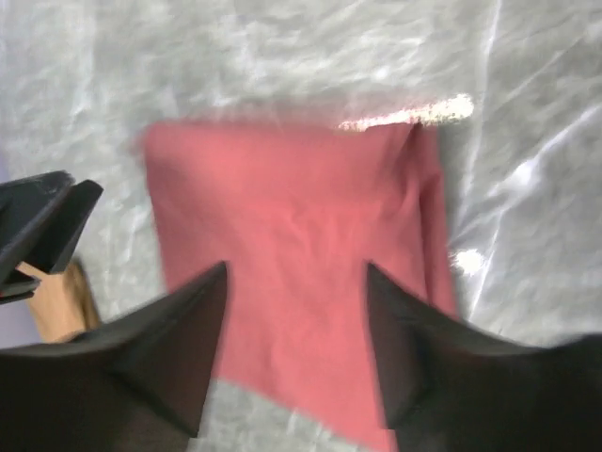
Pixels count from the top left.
- sensor-to-pixel (317, 283) distance: 28.5 centimeters
- lens-to-pixel (245, 265) distance: 32.3 centimeters
- nearer to lens (pixel (117, 293) / pixel (309, 362)): Pixel (309, 362)
